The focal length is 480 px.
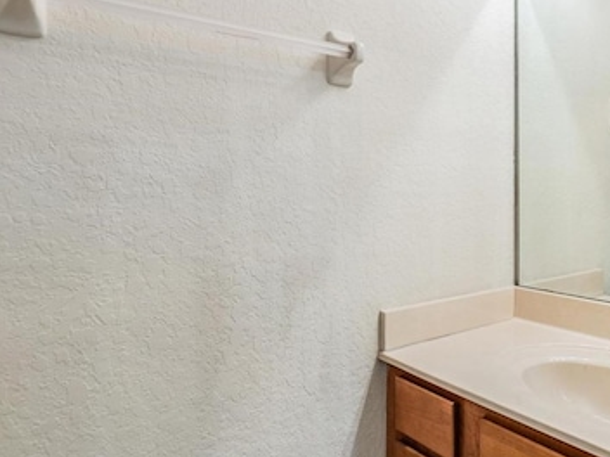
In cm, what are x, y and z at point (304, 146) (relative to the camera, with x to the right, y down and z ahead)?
(0, -18, 104)

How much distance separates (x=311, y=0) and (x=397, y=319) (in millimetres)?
767

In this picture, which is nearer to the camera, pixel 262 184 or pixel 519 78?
pixel 262 184

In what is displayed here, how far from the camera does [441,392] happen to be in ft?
3.31

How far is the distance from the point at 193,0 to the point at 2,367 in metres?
0.70

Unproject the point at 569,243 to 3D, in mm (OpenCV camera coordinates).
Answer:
(794, 44, 1345)

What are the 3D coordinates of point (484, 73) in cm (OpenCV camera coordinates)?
(52, -45, 131)

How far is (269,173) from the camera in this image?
101 centimetres

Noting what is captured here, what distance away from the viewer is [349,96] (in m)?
1.09

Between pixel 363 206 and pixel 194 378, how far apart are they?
0.50 meters

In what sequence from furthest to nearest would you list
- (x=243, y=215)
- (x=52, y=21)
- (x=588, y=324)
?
(x=588, y=324) > (x=243, y=215) > (x=52, y=21)

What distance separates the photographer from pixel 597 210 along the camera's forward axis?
131 centimetres

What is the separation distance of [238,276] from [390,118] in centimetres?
52

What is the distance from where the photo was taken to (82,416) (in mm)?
888

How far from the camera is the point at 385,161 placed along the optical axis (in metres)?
1.15

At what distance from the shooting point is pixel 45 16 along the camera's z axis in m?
0.81

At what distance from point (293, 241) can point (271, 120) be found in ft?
0.85

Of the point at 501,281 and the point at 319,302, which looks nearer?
the point at 319,302

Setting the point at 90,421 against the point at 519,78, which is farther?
the point at 519,78

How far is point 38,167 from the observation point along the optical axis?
832 mm

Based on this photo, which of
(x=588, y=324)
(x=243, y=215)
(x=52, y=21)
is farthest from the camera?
(x=588, y=324)

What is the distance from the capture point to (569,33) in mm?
1318

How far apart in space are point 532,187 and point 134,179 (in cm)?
112
